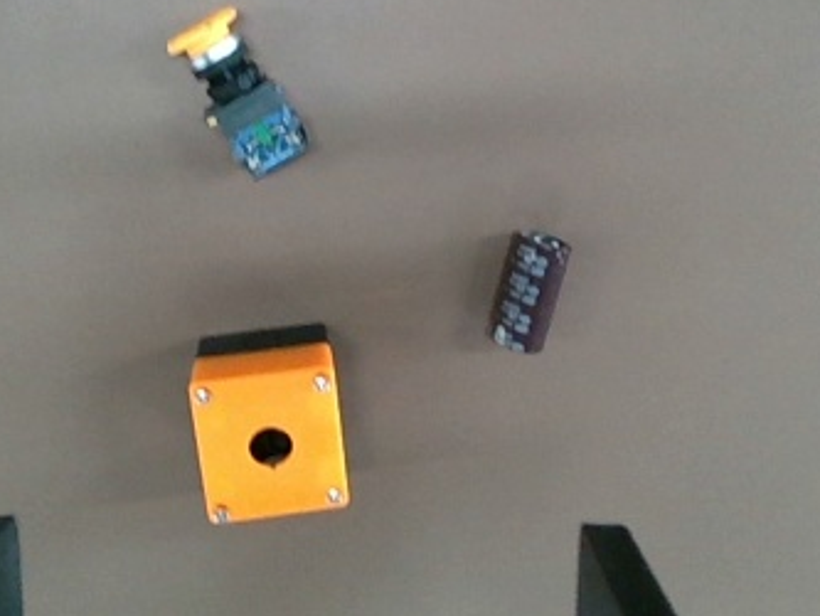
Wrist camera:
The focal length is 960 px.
How far are the gripper fingertips from the small black ribbed block?

Distance from the fingertips to the small black ribbed block: 362 millimeters.

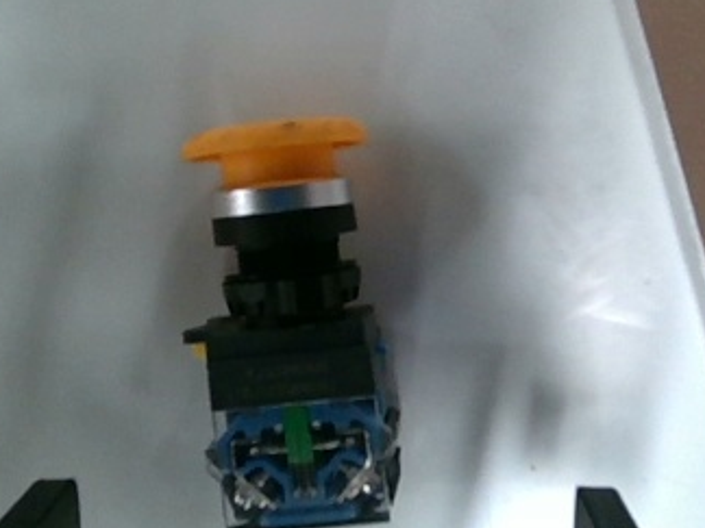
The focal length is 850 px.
How far are the gripper fingertips from the button at (283,327)?

Distance from the fingertips to the button at (283,327): 36 millimeters.

